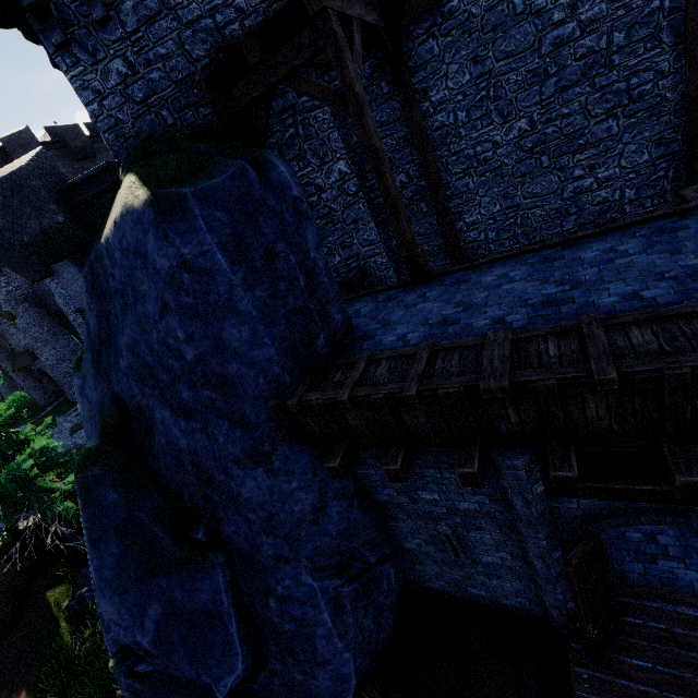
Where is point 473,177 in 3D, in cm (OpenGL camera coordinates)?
(320, 440, -894)

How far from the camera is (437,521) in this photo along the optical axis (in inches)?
235

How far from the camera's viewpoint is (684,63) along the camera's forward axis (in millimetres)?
6598

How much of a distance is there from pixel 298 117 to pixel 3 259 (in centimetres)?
957

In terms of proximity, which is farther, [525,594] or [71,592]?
[71,592]

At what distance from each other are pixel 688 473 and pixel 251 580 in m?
6.91

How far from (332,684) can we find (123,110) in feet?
41.6

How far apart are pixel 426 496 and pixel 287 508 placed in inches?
97.6

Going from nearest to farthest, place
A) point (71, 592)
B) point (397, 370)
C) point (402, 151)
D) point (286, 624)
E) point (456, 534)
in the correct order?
point (397, 370) < point (456, 534) < point (286, 624) < point (402, 151) < point (71, 592)

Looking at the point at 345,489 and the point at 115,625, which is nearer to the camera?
the point at 345,489

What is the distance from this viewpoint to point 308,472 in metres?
6.09

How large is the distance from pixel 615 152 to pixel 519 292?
527 cm

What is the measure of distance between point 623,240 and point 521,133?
4302 mm

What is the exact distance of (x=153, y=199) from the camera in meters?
5.70

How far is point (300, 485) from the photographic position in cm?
614

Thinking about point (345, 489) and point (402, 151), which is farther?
point (402, 151)

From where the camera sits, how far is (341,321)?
6.35 metres

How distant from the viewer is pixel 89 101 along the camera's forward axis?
7.67 metres

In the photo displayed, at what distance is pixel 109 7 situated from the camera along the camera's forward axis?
7.07 m

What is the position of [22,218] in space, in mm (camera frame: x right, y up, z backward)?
(-7308, 2916, -7809)

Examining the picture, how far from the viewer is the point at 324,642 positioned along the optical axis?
21.5ft

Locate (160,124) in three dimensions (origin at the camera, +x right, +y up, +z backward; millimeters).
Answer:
(-4296, 5117, -7969)

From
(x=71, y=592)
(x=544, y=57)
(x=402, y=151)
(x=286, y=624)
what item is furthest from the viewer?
(x=71, y=592)
